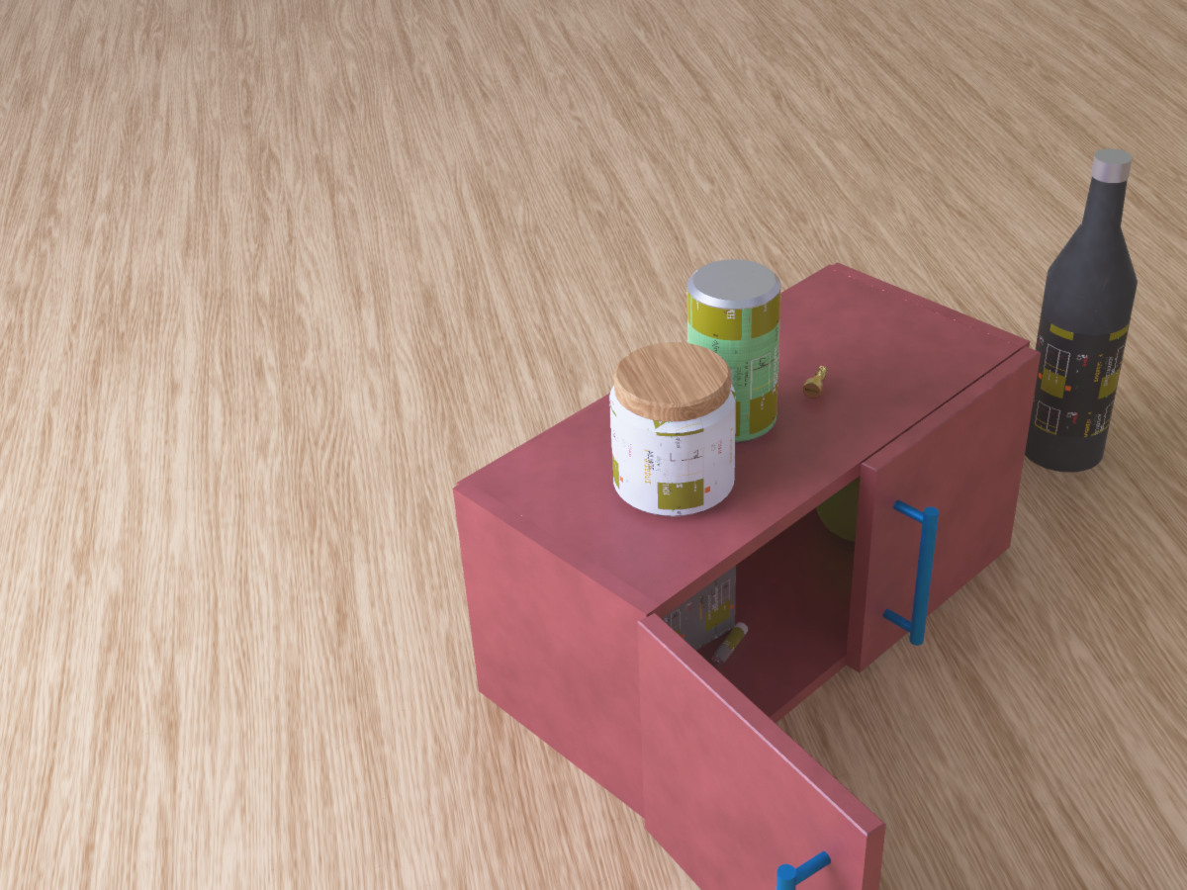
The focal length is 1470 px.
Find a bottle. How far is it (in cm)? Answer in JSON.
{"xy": [1084, 328], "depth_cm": 128.0}
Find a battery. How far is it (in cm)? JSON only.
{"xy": [729, 644], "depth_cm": 117.5}
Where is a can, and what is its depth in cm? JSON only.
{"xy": [740, 335], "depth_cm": 102.5}
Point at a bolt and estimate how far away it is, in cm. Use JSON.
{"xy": [815, 384], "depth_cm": 111.8}
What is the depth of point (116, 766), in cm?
112.9
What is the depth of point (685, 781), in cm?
96.5
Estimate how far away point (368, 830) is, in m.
1.069
